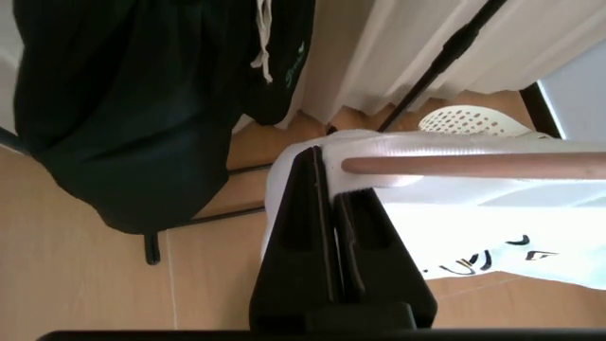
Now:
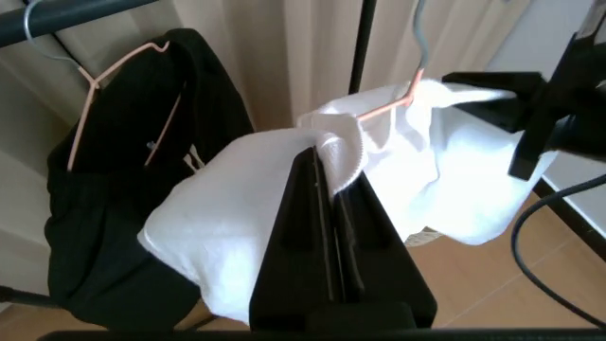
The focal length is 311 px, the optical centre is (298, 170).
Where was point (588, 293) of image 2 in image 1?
[580, 316]
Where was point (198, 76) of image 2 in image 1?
out of view
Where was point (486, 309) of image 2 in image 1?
[474, 299]
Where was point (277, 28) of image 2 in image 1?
out of view
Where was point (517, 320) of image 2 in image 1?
[500, 318]
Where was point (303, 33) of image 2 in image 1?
out of view
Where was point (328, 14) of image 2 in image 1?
out of view
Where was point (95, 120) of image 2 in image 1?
out of view
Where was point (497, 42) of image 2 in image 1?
out of view
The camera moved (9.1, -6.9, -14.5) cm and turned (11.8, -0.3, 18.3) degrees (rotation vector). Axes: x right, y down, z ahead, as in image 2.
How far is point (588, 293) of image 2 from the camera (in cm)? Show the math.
In image 1: (580, 316)
Lens distortion: small
With the camera's turn undone = (580, 316) rotated by (-11.8, 0.3, -18.3) degrees = (655, 291)
Shift in x = 655 - 588 = 67 px
Pixels from centre = 655 - 298 = 357 px
Depth = (focal length · move right - pixels from centre · move ahead) / shift = (311 · 9.1 - 357 · (-14.5)) / 67 = (2830.1 - (-5176.5)) / 67 = 8006.6 / 67 = 119.5 cm
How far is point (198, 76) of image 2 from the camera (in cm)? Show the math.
In image 1: out of view, so can't triangulate
Depth ≈ 46.5 cm
